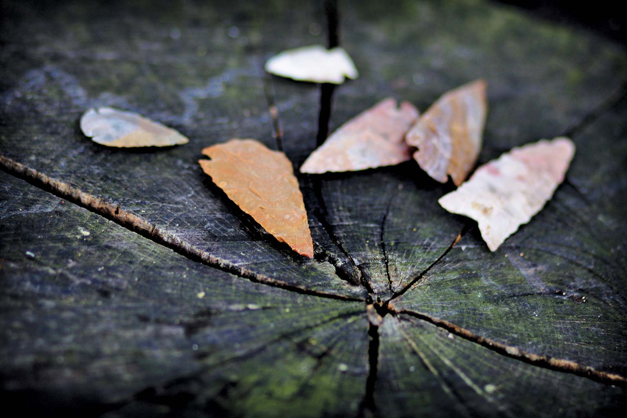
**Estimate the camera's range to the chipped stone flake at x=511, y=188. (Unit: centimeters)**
14.0

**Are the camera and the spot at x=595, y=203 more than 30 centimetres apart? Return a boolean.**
False

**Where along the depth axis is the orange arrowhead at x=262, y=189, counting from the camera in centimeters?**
12.5

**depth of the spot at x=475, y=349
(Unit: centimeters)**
10.5

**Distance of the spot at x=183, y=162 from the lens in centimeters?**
13.3

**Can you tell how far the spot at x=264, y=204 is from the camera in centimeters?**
12.2

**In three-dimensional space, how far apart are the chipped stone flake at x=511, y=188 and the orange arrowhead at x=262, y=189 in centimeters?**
6.9

